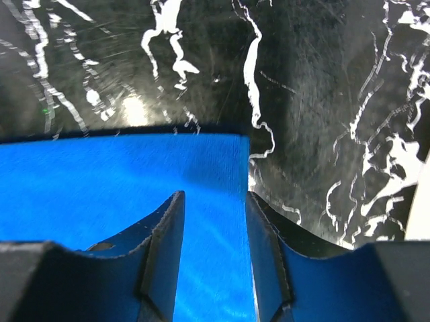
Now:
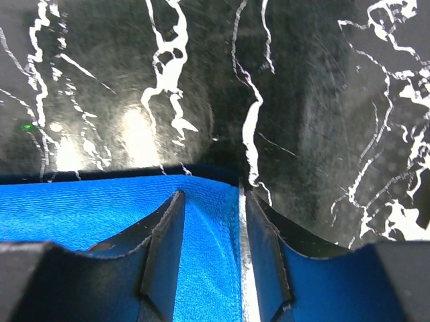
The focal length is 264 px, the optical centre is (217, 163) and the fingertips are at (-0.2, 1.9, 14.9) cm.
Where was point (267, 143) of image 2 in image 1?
[267, 82]
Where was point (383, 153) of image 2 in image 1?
[383, 85]
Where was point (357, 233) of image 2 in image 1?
[360, 171]
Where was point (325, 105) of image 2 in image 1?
[324, 37]
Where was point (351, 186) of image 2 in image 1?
[352, 122]
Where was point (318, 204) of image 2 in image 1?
[320, 143]
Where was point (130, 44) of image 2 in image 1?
out of view
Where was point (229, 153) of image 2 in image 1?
[231, 94]
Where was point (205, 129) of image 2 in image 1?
[207, 70]
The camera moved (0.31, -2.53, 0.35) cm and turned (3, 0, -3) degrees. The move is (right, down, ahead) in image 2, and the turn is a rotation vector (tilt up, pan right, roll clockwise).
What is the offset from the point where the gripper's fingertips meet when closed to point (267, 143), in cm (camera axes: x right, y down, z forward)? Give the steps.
In image 1: (267, 82)
Lens distortion: small
With the camera's turn undone = (267, 82) rotated by (-3, 0, 3) degrees = (270, 100)
Shift in y = 100 - 143 = -43 px
Pixels from centre = 100 - 163 = -63 px
Depth = (focal length * move down - pixels from centre * move ahead) / shift = (264 * (-2.53) - (-63) * 0.35) / (-43) = (-667.92 - (-22.05)) / (-43) = -645.87 / (-43) = 15.0 cm
Right of the camera = (x - centre x) * depth / focal length = (267 - 217) * 15.0 / 264 = 2.8 cm
Down from the camera = (y - centre y) * depth / focal length = (143 - 163) * 15.0 / 264 = -1.1 cm
Offset = (right, down, depth) - fingertips = (2.8, -1.1, 15.0) - (-0.2, 1.9, 14.9) = (3.0, -3.0, 0.1) cm
Between the fingers? no
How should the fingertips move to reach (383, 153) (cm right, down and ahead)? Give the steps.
In image 1: (383, 85)
Lens distortion: small
With the camera's turn undone = (383, 85) rotated by (-3, 0, 3) degrees = (384, 108)
Shift in y = 108 - 153 = -45 px
Pixels from centre = 108 - 163 = -55 px
Depth = (focal length * move down - pixels from centre * move ahead) / shift = (264 * (-2.53) - (-55) * 0.35) / (-45) = (-667.92 - (-19.25)) / (-45) = -648.67 / (-45) = 14.4 cm
Right of the camera: about 9.2 cm
Down from the camera: about -0.6 cm
Offset = (right, down, depth) - fingertips = (9.2, -0.6, 14.4) - (-0.2, 1.9, 14.9) = (9.4, -2.5, -0.5) cm
Between the fingers? no
